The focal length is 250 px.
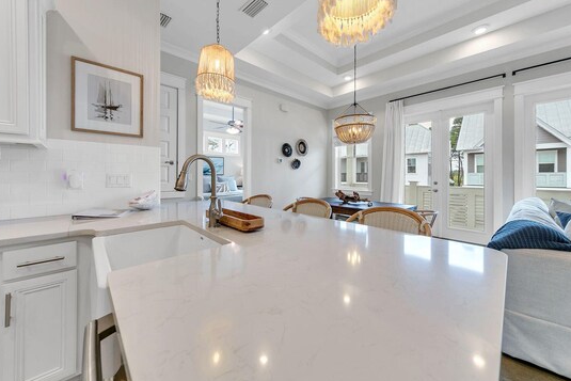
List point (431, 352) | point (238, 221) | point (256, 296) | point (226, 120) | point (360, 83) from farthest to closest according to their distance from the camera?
point (226, 120)
point (360, 83)
point (238, 221)
point (256, 296)
point (431, 352)

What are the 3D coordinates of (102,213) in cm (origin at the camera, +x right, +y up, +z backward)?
(-116, -15, -163)

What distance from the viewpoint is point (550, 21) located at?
8.84 feet

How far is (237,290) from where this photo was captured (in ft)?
1.92

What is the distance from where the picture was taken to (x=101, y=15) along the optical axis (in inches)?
73.7

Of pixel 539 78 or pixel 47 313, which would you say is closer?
pixel 47 313

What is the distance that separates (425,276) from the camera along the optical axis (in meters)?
0.67

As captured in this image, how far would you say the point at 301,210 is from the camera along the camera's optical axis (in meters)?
2.19

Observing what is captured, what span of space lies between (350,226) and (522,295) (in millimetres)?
1151

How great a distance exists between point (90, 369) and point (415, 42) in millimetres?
4348

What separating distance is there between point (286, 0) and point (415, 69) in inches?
97.0

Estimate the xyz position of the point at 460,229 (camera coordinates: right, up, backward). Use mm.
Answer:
(2727, -608, -3846)

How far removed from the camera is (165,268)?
710 millimetres

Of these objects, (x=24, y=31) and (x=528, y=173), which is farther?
(x=528, y=173)

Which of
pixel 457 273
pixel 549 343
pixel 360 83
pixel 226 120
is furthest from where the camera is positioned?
pixel 226 120

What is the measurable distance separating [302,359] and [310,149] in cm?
499

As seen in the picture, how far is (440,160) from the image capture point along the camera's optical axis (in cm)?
402

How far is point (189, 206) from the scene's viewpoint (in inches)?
79.0

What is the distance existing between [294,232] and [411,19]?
3456 millimetres

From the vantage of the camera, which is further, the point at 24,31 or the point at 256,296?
the point at 24,31

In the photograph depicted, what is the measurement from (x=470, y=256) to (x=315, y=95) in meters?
4.61

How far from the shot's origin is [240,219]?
3.95 feet

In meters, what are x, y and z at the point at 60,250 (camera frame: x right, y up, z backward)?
(-1.13, -0.30, -1.29)
